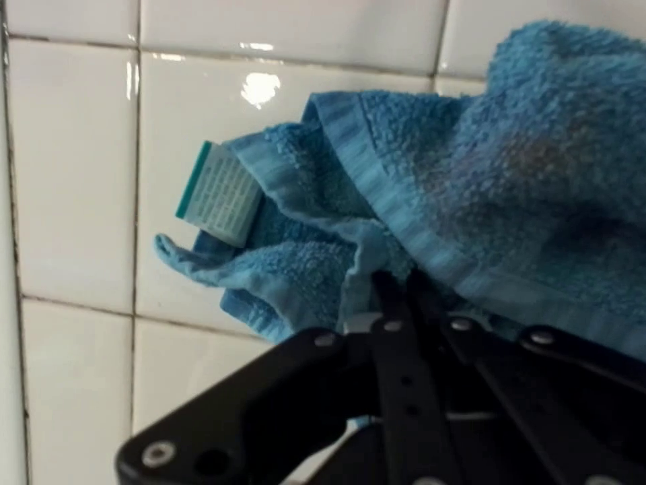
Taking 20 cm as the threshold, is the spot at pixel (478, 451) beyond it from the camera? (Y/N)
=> N.
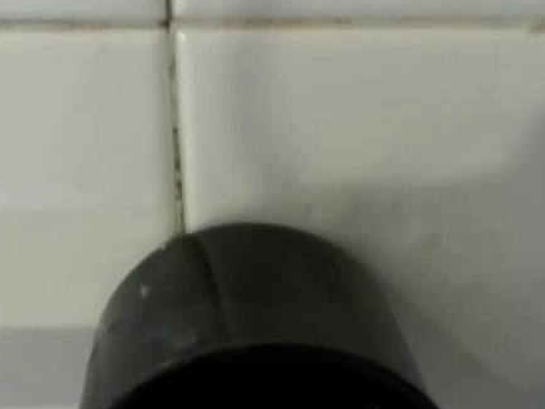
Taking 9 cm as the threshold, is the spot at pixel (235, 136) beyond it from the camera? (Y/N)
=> Y.
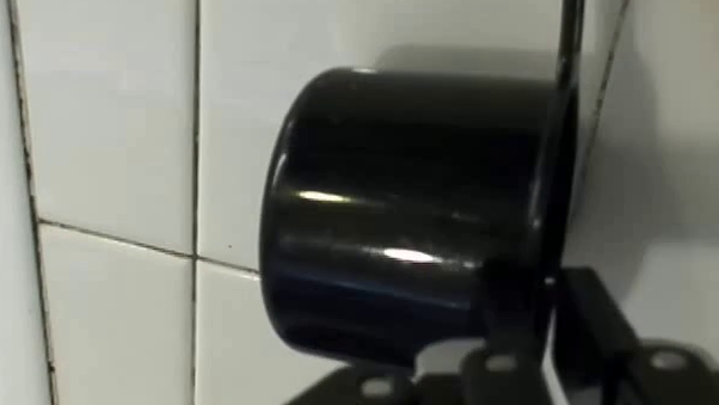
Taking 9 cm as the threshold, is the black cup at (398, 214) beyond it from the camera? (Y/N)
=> Y.
